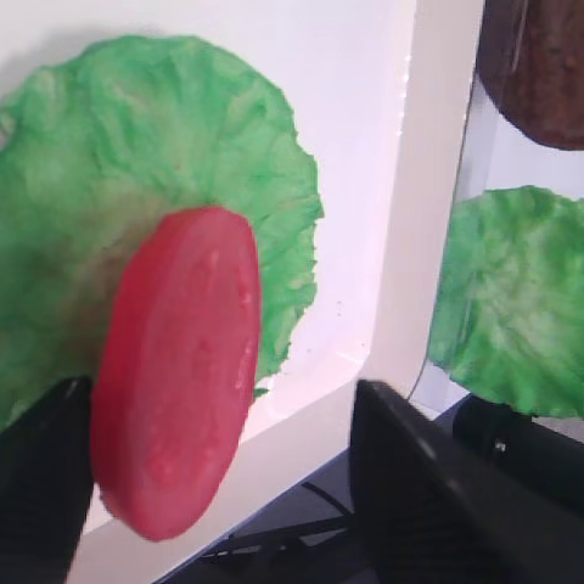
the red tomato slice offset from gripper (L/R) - Left 1.1 centimeters.
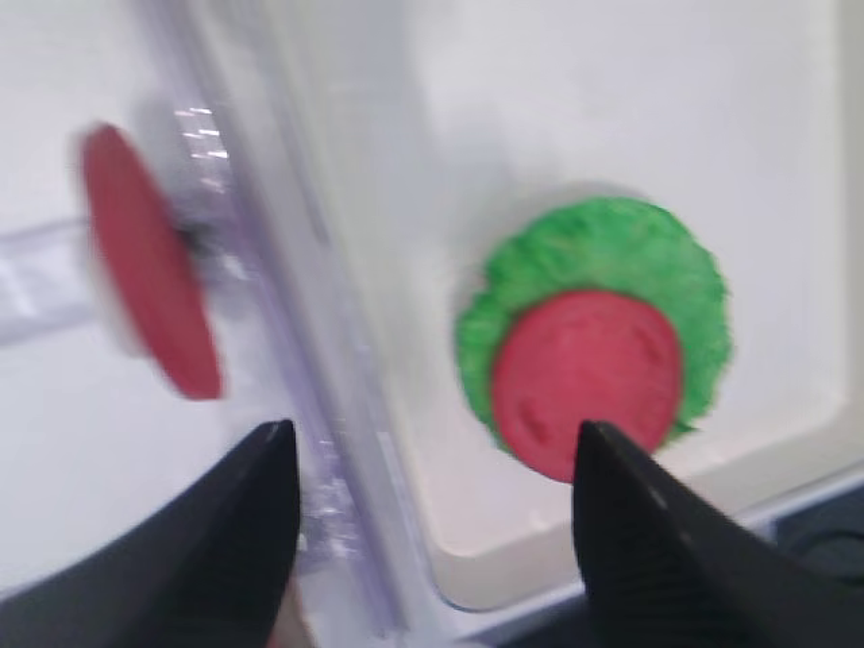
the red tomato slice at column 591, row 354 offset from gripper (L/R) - Right 6.3 centimeters.
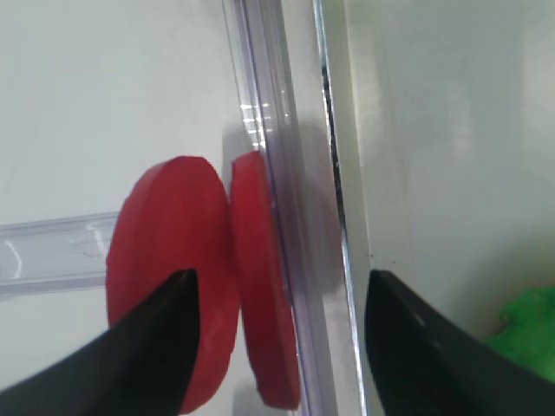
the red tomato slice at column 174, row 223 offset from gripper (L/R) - Left 3.1 centimeters.
